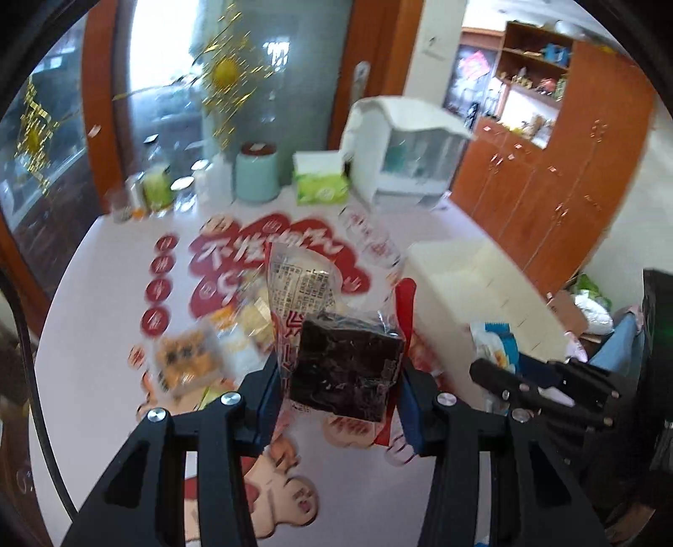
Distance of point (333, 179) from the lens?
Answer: 61.0 cm
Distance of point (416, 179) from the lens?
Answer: 58.5 cm
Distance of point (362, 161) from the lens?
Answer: 60.2 cm
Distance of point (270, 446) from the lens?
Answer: 25.8 cm
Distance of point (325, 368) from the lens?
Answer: 9.2 cm
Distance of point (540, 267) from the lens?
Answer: 146.0 cm
